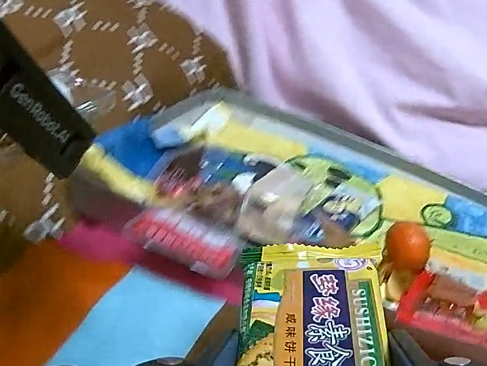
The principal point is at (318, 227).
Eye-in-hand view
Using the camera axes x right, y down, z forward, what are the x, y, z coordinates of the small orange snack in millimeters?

(65, 16, 342)

